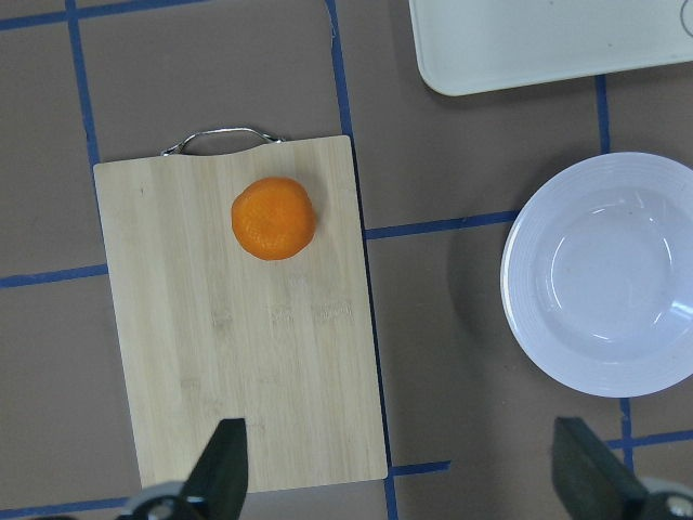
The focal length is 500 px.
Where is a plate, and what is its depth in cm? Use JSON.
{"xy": [598, 281], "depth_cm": 48.3}
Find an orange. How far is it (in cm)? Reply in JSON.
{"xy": [273, 216], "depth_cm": 41.0}
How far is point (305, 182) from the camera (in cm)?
47.5
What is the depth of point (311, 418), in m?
0.50
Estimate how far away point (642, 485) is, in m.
0.11
